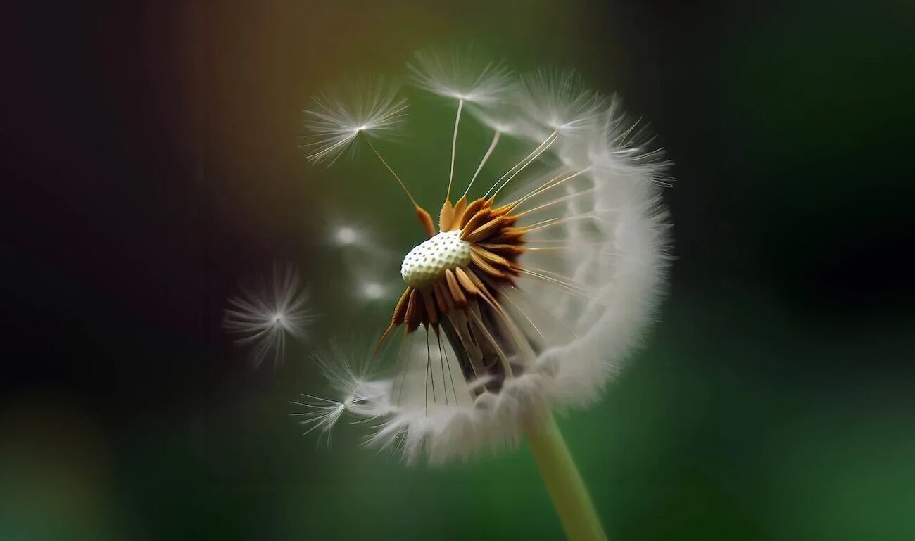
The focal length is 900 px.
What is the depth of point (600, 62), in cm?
9.1
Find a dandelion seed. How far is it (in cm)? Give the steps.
Location: (461, 78)
Edges: (408, 67), (511, 88)
Span in the image = √((511 - 408)² + (88 - 67)²) = 105 px
True span ≈ 1.1 cm
Depth = focal length · true span / span in the image = 900 · 1.1 / 105 = 9.4 cm
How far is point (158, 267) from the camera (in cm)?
9.6
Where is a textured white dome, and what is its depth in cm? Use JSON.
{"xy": [435, 259], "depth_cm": 8.2}
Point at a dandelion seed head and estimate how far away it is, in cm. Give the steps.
Location: (515, 271)
Edges: (414, 461), (600, 96)
Span in the image = √((600 - 414)² + (461 - 96)²) = 410 px
True span ≈ 4.0 cm
Depth = focal length · true span / span in the image = 900 · 4.0 / 410 = 8.8 cm
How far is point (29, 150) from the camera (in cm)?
9.9
